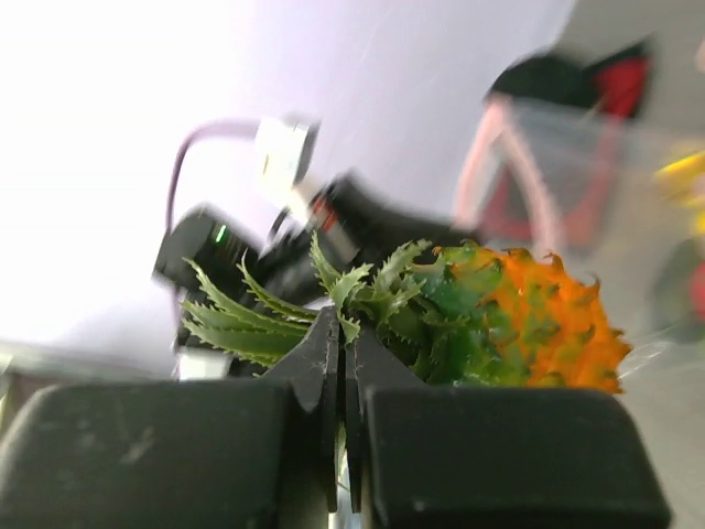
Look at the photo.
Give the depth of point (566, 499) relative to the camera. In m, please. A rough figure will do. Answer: 0.03 m
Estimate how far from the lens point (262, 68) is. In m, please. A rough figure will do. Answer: 0.69 m
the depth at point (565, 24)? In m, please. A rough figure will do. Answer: 0.75 m
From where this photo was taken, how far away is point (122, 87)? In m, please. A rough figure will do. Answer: 0.66 m
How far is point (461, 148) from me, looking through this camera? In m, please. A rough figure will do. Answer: 0.84 m
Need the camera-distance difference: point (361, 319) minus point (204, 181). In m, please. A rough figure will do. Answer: -0.62 m
